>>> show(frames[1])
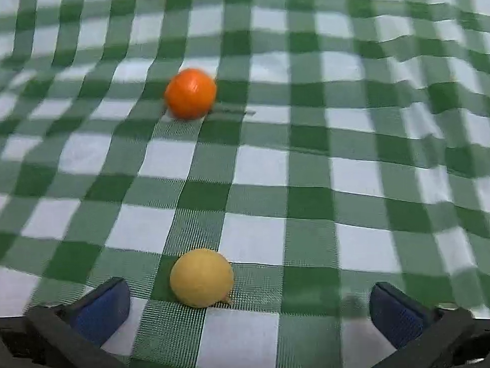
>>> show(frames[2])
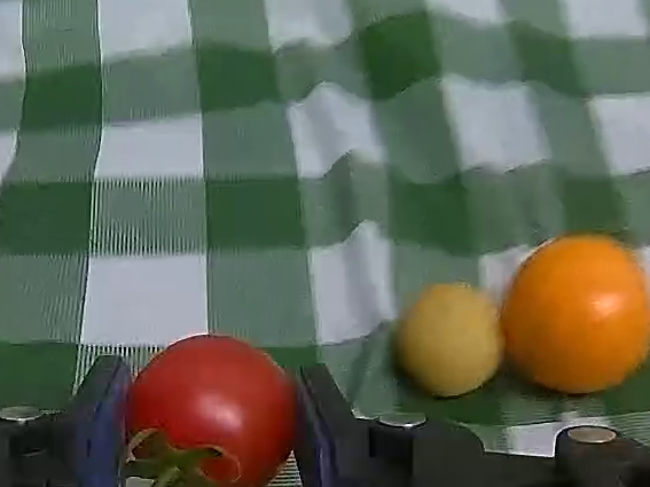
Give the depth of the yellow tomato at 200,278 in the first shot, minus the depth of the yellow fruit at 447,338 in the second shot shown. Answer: -1.5 in
